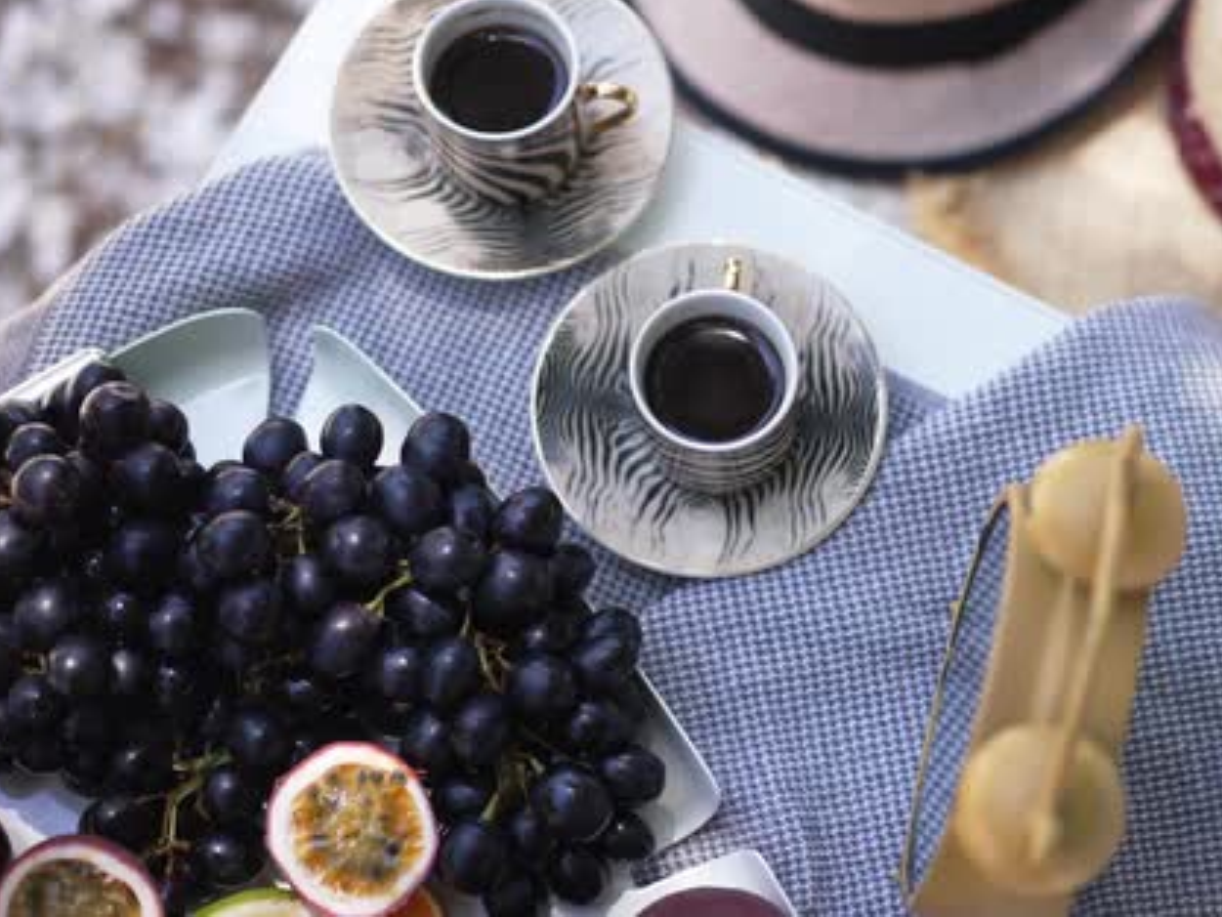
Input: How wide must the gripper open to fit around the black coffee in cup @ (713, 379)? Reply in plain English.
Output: The span of the black coffee in cup @ (713, 379) from edge to edge is 47 millimeters.
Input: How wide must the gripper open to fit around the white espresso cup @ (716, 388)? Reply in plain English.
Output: The span of the white espresso cup @ (716, 388) from edge to edge is 56 millimeters.
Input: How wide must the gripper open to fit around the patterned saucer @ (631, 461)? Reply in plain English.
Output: The span of the patterned saucer @ (631, 461) from edge to edge is 118 millimeters.
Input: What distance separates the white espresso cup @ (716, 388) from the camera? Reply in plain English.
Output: By my estimate, the white espresso cup @ (716, 388) is 912 millimeters from the camera.
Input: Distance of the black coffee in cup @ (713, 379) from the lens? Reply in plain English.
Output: Along the camera's viewing axis, the black coffee in cup @ (713, 379) is 912 millimeters out.
